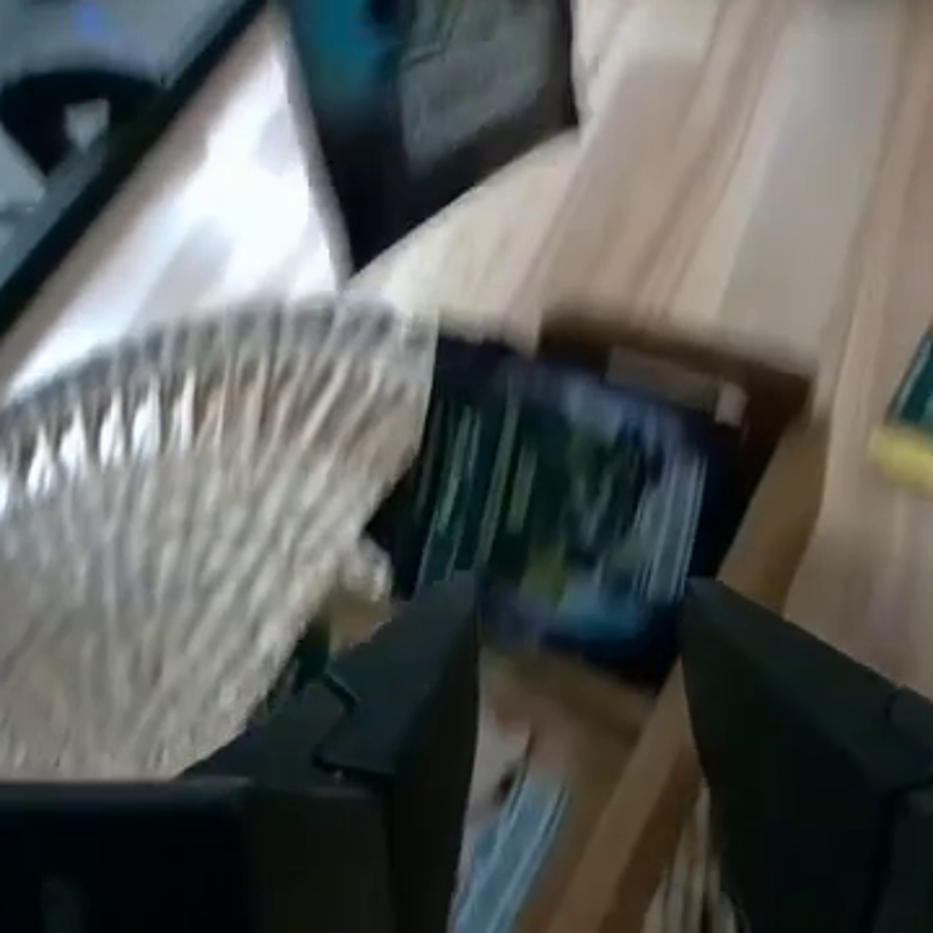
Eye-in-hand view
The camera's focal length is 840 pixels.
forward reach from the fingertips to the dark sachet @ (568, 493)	8.1 centimetres
